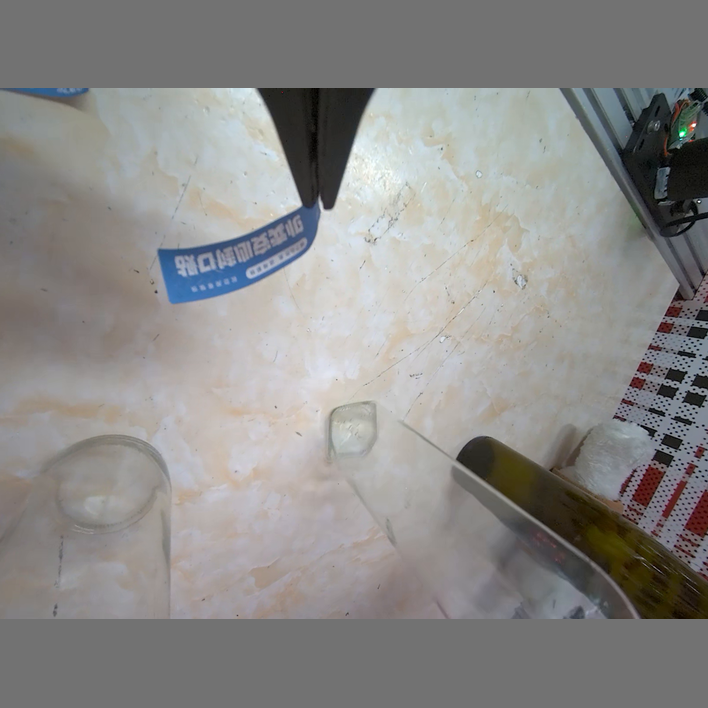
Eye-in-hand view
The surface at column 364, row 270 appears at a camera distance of 251 millimeters.
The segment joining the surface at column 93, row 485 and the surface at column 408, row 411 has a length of 262 millimeters.
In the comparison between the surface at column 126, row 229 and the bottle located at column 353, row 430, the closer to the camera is the surface at column 126, row 229.
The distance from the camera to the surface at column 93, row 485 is 144 millimeters.
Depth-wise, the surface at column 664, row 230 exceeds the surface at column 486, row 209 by 166 millimeters.
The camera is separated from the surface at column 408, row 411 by 321 millimeters.
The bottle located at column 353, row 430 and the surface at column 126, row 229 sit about 218 millimeters from each other.
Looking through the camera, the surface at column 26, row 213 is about 141 millimeters away.
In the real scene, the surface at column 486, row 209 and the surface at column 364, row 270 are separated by 145 millimeters, point to point.
